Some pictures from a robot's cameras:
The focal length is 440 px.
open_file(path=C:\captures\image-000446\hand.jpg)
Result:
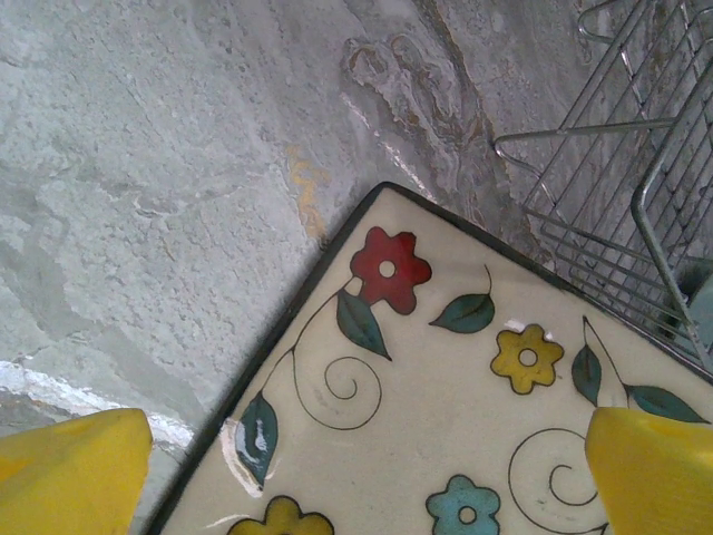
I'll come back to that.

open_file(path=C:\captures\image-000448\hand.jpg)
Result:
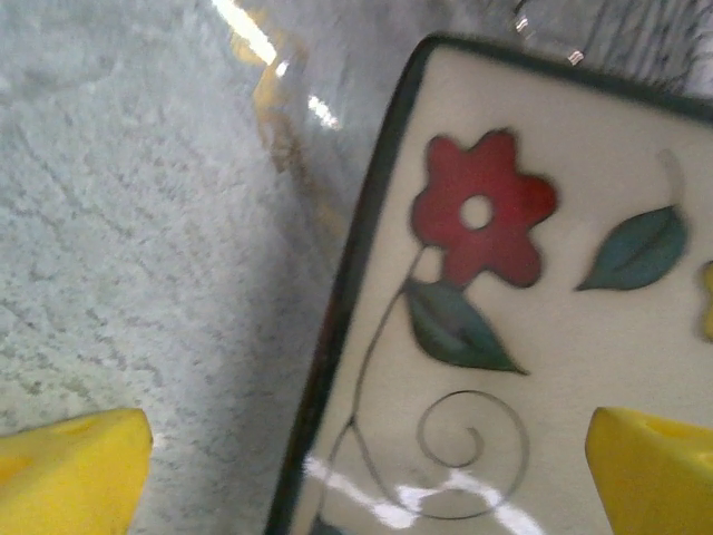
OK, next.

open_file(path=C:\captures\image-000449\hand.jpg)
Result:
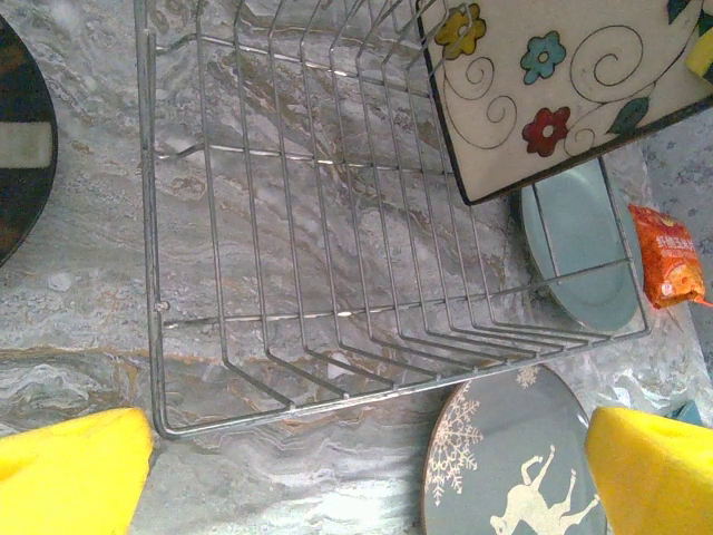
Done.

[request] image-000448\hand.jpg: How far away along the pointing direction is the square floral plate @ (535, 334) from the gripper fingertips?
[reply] Close to 0.028 m.
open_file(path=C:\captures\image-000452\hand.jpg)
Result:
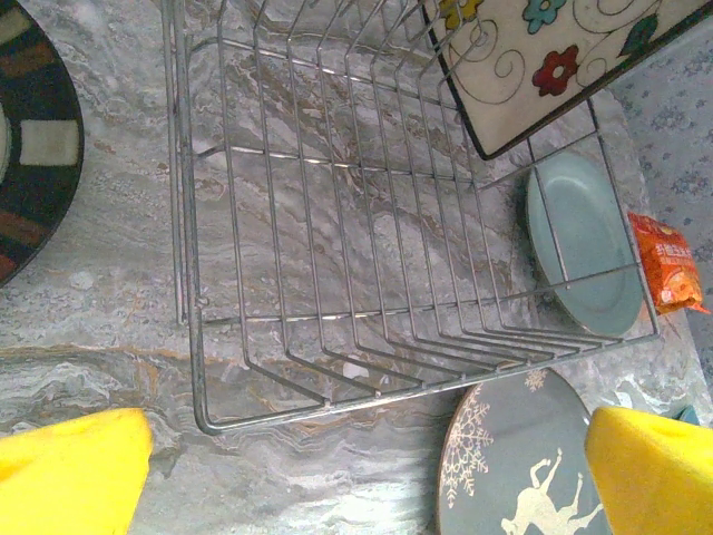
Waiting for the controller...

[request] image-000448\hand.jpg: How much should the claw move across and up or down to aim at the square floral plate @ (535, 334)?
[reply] Shift 0.044 m to the right and 0.006 m up.
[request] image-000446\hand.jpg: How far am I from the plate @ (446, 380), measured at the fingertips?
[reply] The fingertips are 0.130 m from the plate @ (446, 380).
